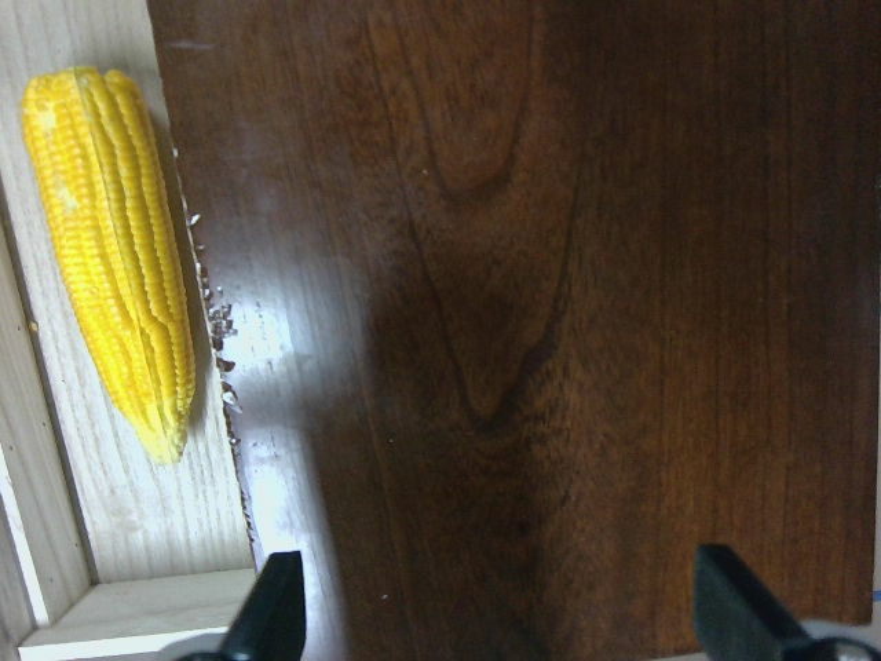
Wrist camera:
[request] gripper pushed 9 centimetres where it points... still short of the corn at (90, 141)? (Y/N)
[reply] Y.
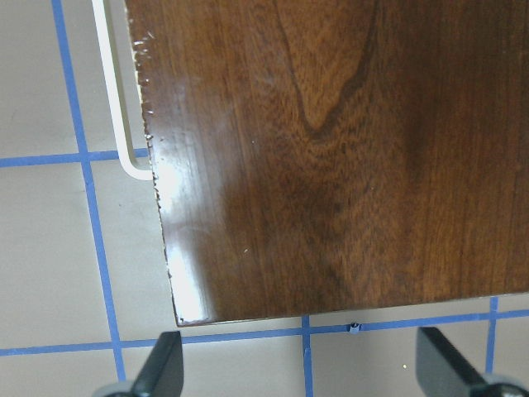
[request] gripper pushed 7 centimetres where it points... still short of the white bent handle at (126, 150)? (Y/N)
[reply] Y.
